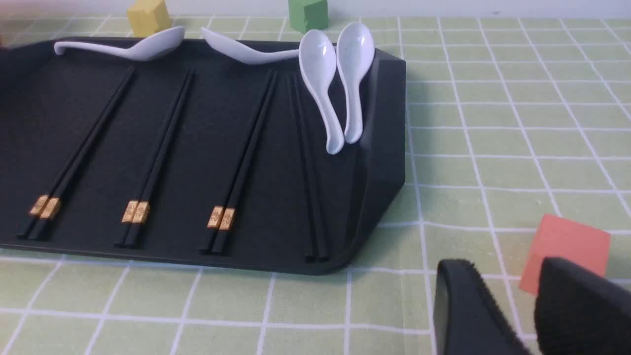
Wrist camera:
Report the depth value at point column 443, row 86. Report lengths in centimeters.

46.0 centimeters

Point column 123, row 101 is how far from the camera? Report lengths in centimeters.

45.7 centimeters

How far is point column 524, row 41 from me, looking through this camera? Report lengths in centimeters.

52.4 centimeters

